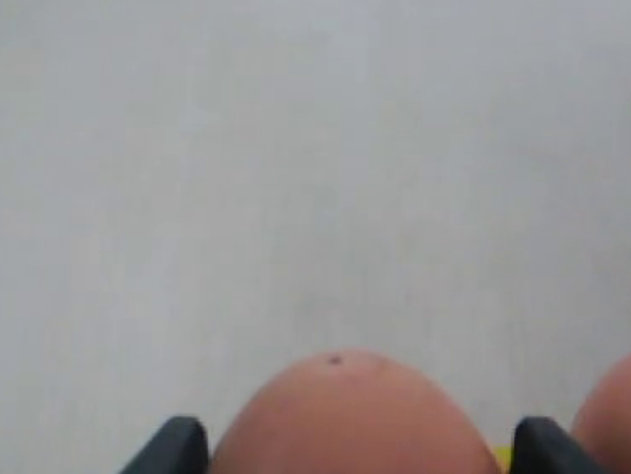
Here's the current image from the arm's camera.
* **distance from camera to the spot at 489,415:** 208 mm
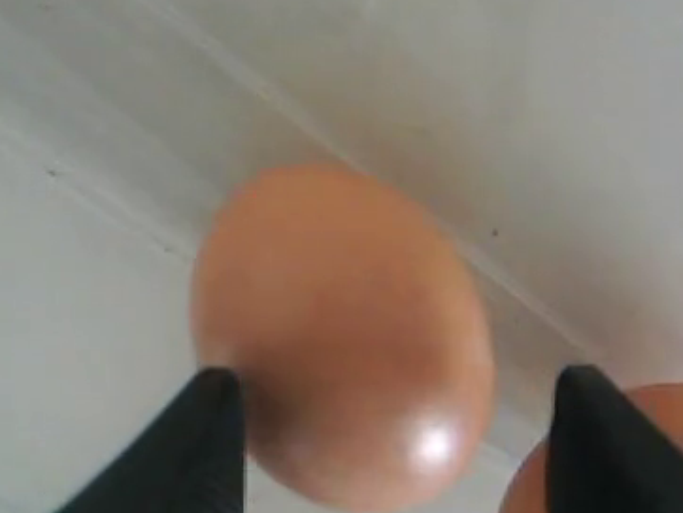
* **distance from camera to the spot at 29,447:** 205 mm
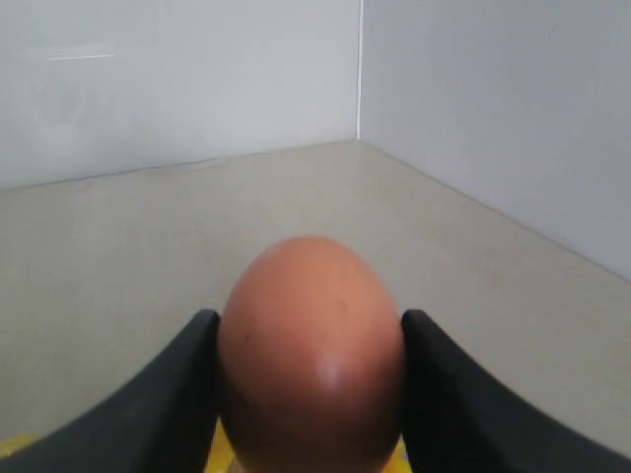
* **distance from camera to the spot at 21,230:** 509 mm
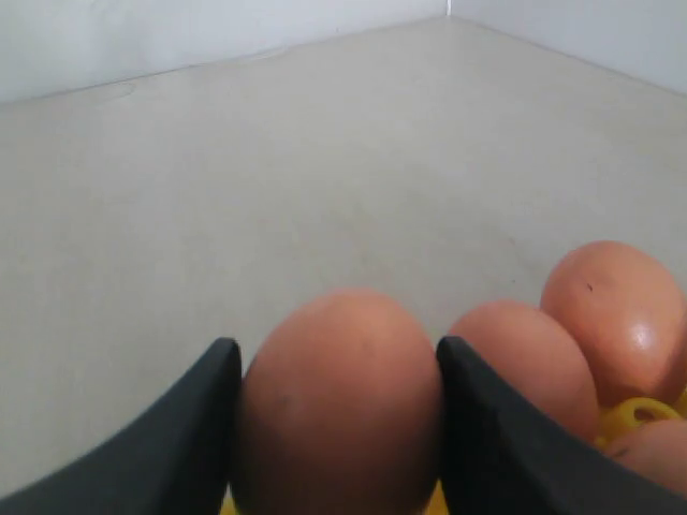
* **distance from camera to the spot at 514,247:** 291 mm
